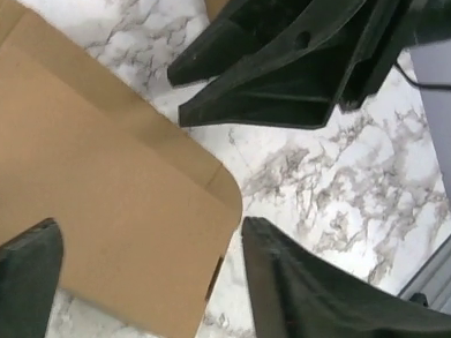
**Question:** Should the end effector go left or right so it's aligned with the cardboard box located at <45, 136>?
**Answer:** Left

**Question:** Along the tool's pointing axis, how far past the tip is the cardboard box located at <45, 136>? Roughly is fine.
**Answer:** 0.08 metres

